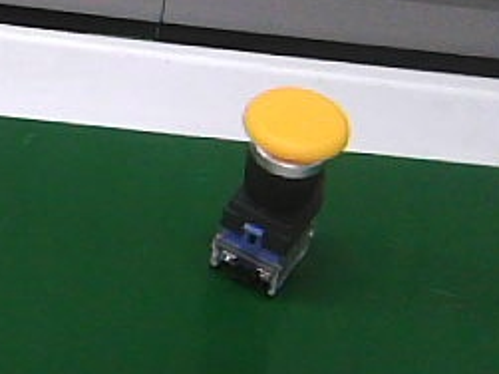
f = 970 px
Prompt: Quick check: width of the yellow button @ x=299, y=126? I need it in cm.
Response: 3.6 cm

